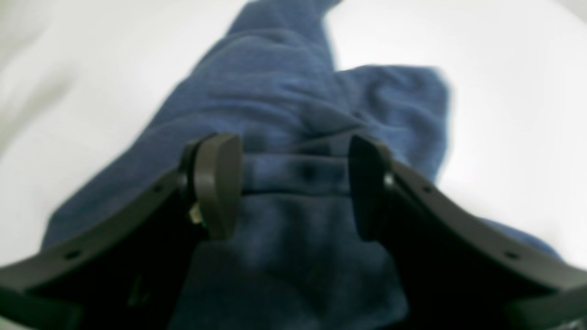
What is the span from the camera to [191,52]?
237mm

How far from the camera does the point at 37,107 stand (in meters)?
0.213

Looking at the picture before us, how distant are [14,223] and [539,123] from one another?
411 mm

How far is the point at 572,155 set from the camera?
0.193m

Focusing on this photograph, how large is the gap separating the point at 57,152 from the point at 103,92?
0.062 m

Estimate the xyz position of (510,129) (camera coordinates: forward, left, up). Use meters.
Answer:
(0.202, -0.175, 0.029)

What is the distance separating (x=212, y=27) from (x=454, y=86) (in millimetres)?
234

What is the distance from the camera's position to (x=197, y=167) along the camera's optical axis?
0.079 m

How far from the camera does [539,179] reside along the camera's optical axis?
0.184 meters

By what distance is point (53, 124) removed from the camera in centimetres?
20.6

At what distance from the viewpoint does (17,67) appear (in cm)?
23.0

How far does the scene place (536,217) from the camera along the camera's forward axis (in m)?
0.172

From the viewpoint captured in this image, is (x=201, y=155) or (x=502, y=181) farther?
(x=502, y=181)

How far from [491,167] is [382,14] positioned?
17.9 centimetres

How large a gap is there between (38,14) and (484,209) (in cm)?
44.7

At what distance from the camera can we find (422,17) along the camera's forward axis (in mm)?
255

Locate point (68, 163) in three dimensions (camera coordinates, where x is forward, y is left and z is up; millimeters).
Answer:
(193, 174, 1)

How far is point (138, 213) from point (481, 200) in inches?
8.14

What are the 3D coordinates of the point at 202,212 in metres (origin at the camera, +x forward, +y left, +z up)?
(0.081, 0.030, -0.015)

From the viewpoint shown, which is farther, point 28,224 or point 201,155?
point 28,224
